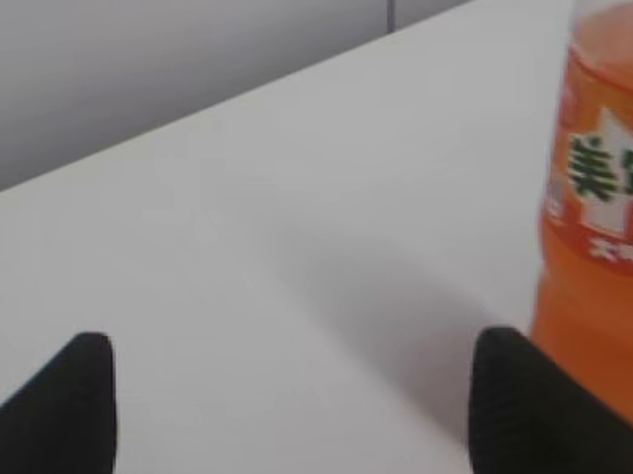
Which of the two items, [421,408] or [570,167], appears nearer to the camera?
[570,167]

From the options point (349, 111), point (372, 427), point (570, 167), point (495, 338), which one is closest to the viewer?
point (495, 338)

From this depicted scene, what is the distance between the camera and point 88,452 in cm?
10.6

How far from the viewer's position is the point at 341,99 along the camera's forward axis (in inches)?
19.43

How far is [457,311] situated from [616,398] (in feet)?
0.351

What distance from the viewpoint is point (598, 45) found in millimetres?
191

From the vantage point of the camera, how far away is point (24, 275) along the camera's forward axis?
15.14 inches

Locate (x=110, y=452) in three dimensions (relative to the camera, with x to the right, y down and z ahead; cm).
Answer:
(-3.0, 3.2, 11.8)

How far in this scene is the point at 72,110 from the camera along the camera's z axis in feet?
1.719

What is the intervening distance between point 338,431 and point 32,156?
32.7cm

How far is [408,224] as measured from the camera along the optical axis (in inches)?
15.34

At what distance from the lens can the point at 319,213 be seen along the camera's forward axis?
40.4 centimetres

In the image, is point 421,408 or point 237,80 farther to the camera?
point 237,80

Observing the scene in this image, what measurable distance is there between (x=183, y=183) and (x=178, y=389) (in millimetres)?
148

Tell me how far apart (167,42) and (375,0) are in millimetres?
186

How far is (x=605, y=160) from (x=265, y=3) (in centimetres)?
41.7

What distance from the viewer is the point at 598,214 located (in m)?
0.208

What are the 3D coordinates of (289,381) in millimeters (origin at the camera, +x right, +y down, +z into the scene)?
(-11, 57, 320)

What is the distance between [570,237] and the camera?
22.0 centimetres

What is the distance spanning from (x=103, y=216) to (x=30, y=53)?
144 millimetres

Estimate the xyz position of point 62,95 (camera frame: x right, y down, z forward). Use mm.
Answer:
(-172, -95, 515)

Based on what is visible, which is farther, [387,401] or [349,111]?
[349,111]

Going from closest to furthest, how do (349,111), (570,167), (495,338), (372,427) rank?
(495,338), (570,167), (372,427), (349,111)
